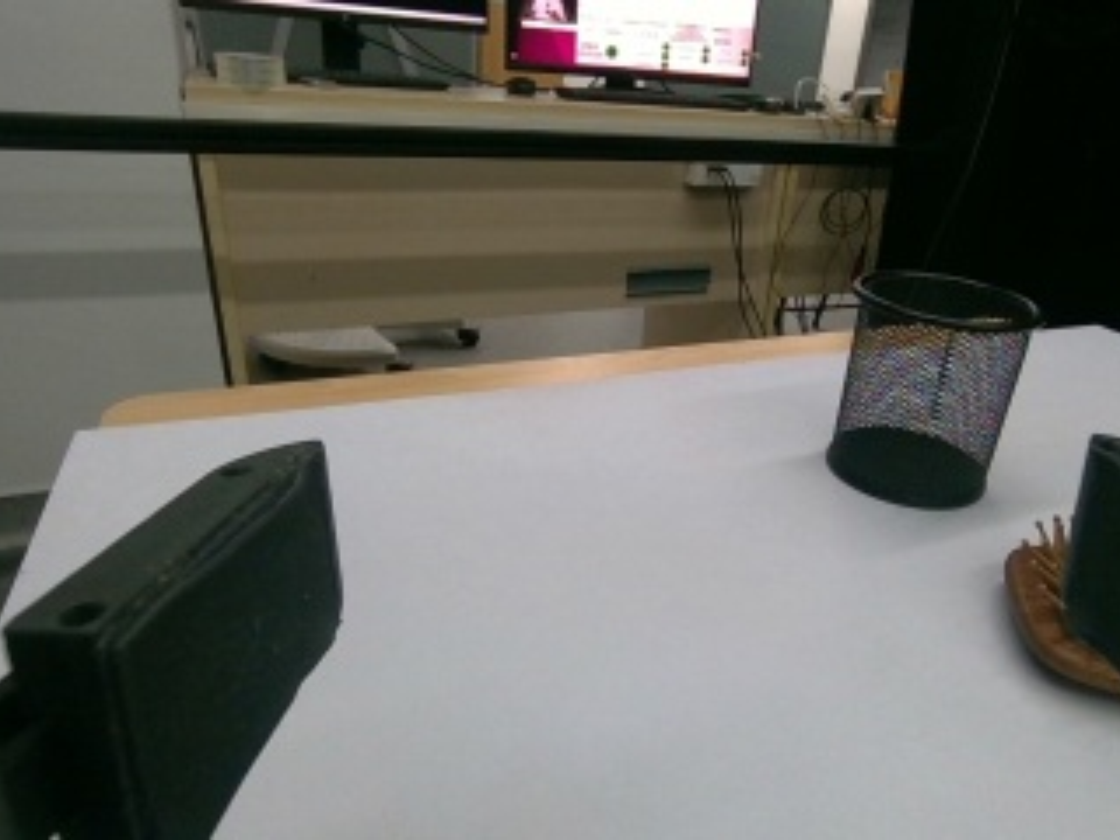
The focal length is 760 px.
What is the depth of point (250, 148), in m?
0.99
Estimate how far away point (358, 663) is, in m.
0.26
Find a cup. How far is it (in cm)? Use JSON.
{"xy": [943, 337], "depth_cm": 33.9}
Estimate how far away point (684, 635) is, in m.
0.28
